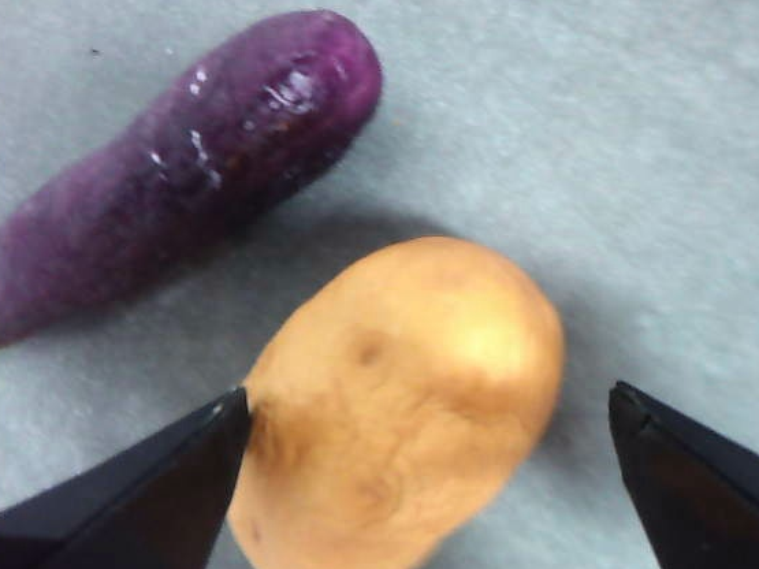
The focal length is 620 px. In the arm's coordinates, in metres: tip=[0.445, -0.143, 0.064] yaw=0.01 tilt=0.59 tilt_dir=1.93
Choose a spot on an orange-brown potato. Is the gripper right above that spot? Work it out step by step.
Orange-brown potato: at (408, 401)
Going straight down, the gripper lands at: (431, 405)
Error right in the picture: about -0.004 m
Error up in the picture: about 0.000 m
Picture right, in the arm's axes = (cos(yaw), sin(yaw)) = (cos(0.01), sin(0.01)) = (1.000, 0.010)
Picture up, in the arm's axes = (-sin(yaw), cos(yaw)) = (-0.010, 1.000)
Move = error right * picture right + error up * picture up = -0.004 * (1.000, 0.010) + 0.000 * (-0.010, 1.000) = (-0.004, 0.000) m
New position = tip + move = (0.445, -0.143) + (-0.004, 0.000) = (0.441, -0.143) m
Length of the move = sqrt((-0.004)^2 + 0.000^2) = 0.004 m
Lined up (within 0.02 m)? 0.004 < 0.02, so yes
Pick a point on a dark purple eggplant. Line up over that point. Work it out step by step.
Dark purple eggplant: at (175, 171)
Going straight down, the gripper lands at: (431, 405)
Error right in the picture: about -0.071 m
Error up in the picture: about 0.062 m
Picture right, in the arm's axes = (cos(yaw), sin(yaw)) = (cos(0.01), sin(0.01)) = (1.000, 0.010)
Picture up, in the arm's axes = (-sin(yaw), cos(yaw)) = (-0.010, 1.000)
Move = error right * picture right + error up * picture up = -0.071 * (1.000, 0.010) + 0.062 * (-0.010, 1.000) = (-0.072, 0.061) m
New position = tip + move = (0.445, -0.143) + (-0.072, 0.061) = (0.373, -0.082) m
Length of the move = sqrt((-0.072)^2 + 0.061^2) = 0.094 m
Lined up before the move (within 0.02 m)? 0.094 >= 0.02, so no
